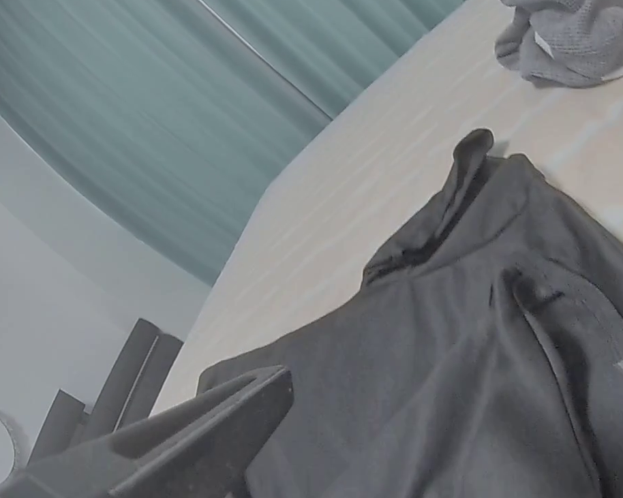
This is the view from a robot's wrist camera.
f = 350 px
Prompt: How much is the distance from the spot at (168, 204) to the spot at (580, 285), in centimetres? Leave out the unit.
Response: 238.1

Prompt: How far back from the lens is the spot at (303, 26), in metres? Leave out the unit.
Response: 1.353

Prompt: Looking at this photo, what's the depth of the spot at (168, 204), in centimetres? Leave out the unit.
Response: 226.3

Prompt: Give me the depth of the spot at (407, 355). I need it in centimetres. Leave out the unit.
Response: 22.3

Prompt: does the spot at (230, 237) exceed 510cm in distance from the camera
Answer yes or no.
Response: No.

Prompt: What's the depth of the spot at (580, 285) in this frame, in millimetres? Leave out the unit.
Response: 133

